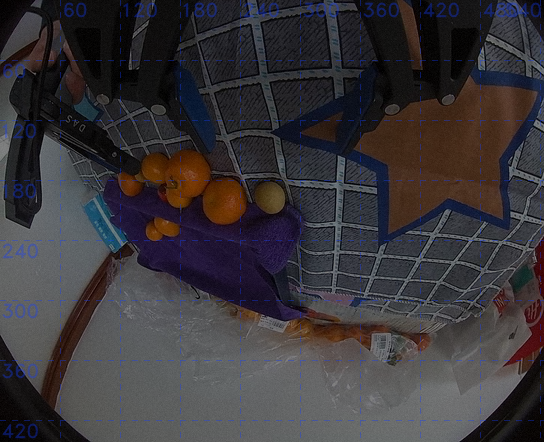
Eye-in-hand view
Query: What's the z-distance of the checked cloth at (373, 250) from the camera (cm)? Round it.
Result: 17
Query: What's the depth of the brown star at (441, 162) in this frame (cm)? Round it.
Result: 10
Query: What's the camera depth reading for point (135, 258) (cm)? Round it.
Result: 52
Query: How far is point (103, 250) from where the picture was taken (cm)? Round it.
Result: 57
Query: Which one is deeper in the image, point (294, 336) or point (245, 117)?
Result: point (294, 336)
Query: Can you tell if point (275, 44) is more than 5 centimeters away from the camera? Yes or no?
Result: yes
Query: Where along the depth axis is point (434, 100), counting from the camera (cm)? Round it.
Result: 8
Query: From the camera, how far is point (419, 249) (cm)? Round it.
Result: 15
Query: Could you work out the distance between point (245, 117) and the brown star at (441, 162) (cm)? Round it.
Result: 13
